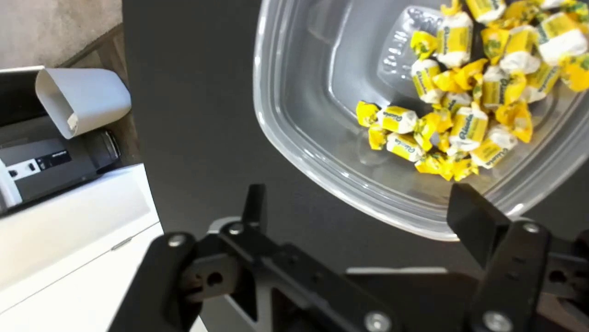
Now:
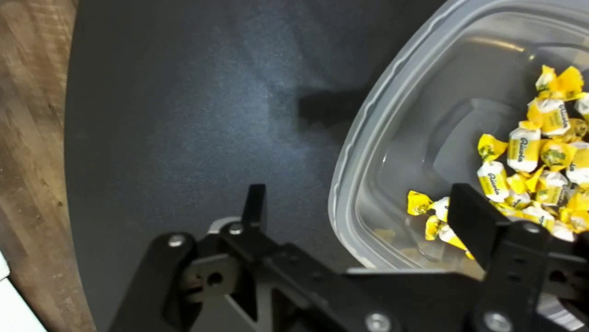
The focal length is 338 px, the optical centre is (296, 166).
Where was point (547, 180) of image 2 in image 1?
[485, 75]
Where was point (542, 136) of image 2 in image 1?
[475, 24]
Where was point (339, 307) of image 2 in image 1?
on the gripper
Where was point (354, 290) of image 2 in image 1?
on the gripper
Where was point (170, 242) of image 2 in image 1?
on the gripper
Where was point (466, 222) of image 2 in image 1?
on the gripper
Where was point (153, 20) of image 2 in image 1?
out of view
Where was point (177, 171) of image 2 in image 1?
[185, 92]
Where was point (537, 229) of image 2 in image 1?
on the gripper
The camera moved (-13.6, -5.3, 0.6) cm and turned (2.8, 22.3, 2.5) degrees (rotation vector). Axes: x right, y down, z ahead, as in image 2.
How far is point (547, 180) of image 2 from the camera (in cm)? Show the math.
Same point in image 1: (485, 75)
Lens distortion: small
With the camera's turn undone = (485, 75) rotated by (-2.8, -22.3, -2.5) degrees = (333, 98)
Shift in x = 333 - 547 = -214 px
Pixels from centre = 333 - 296 = 37 px
Depth = (focal length * move right - pixels from centre * move ahead) / shift = (338 * (-13.6) - 37 * 0.6) / (-214) = (-4596.8 - 22.2) / (-214) = -4619 / (-214) = 21.6 cm
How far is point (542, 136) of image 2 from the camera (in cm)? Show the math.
Same point in image 1: (475, 24)
Lens distortion: small
With the camera's turn undone = (475, 24) rotated by (-2.8, -22.3, -2.5) degrees = (323, 53)
Shift in x = 323 - 542 = -219 px
Pixels from centre = 323 - 296 = 27 px
Depth = (focal length * move right - pixels from centre * move ahead) / shift = (338 * (-13.6) - 27 * 0.6) / (-219) = (-4596.8 - 16.2) / (-219) = -4613 / (-219) = 21.1 cm
